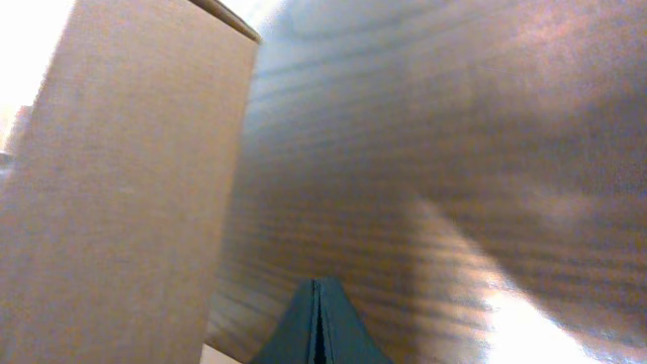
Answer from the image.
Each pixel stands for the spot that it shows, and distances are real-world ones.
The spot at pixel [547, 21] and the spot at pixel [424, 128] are 5 centimetres apart.
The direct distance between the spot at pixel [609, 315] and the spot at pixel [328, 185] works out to 12 centimetres.
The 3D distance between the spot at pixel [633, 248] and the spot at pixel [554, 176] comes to 3 centimetres.
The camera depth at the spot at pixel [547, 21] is 11 centimetres.
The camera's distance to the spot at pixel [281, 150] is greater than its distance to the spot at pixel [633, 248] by 12 centimetres.
